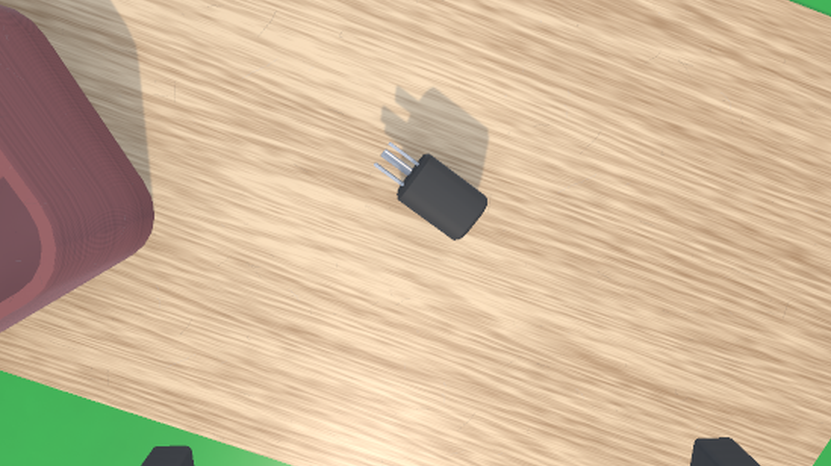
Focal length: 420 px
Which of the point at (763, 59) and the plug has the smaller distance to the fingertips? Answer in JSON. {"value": "plug"}
